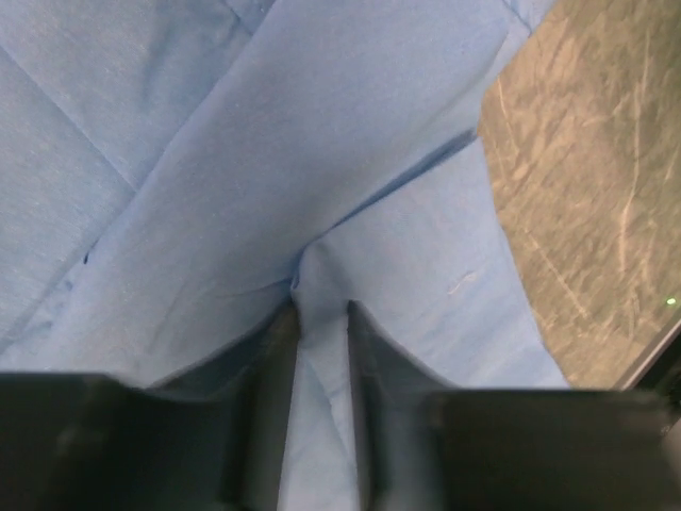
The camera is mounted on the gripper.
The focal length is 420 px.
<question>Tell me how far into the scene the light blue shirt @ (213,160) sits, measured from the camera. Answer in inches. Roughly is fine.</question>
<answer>The camera is 5in from the light blue shirt @ (213,160).</answer>
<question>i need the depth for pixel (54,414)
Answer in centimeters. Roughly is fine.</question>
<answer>The depth is 4cm.</answer>
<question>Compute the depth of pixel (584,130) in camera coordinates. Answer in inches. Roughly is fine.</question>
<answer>Close to 8in.</answer>
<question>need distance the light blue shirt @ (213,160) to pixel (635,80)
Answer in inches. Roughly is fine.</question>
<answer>Around 8in.</answer>
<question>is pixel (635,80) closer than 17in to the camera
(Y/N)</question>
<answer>Y</answer>
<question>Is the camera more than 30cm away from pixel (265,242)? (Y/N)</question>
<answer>N</answer>
